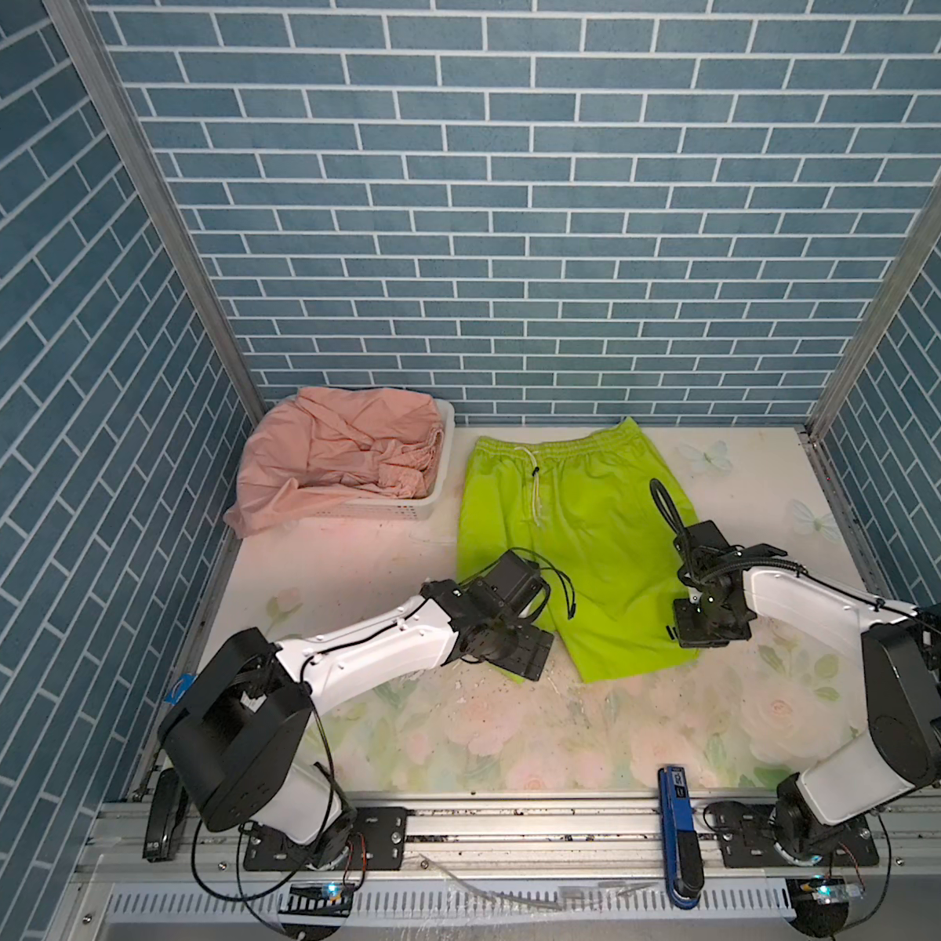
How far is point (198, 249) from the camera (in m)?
0.977
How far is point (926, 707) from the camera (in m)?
0.460
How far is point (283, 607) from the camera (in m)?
0.973
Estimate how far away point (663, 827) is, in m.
0.758
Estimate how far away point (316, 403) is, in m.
1.149
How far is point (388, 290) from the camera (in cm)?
104.0
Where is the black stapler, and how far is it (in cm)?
(167, 813), 73.7 cm
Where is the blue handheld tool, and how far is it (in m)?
(684, 873), 0.684 m
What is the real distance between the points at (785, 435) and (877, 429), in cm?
19.0
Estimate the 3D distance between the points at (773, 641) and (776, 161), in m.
0.746
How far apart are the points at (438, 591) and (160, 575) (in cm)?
56.4
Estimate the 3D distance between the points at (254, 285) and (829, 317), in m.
1.051
